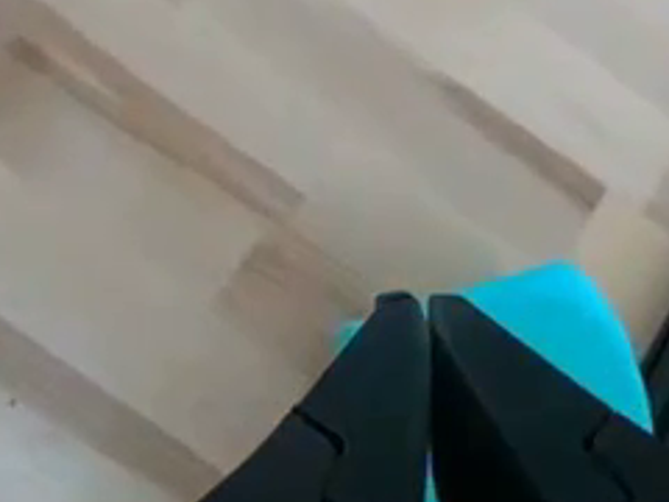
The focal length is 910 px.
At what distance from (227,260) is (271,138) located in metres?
0.05

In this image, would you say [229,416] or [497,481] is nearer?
[497,481]

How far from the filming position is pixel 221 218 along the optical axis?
0.34 metres

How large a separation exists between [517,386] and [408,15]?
305 mm

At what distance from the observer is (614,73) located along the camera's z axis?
374mm

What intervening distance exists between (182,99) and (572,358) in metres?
0.17

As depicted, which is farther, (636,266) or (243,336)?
(636,266)

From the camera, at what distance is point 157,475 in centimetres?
32.8

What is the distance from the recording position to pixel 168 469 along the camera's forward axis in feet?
1.08

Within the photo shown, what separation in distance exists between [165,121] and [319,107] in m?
0.06

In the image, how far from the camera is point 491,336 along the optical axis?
94 mm

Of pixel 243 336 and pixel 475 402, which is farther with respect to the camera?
pixel 243 336

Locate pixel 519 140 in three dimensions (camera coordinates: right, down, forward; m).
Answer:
(0.075, -0.045, 0.364)

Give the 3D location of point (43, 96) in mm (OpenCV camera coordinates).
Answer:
(-109, -58, 341)

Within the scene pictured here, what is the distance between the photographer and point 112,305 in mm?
334

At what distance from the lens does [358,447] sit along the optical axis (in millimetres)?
70

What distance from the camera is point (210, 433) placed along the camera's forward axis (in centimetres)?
33.2

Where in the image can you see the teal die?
[553,344]
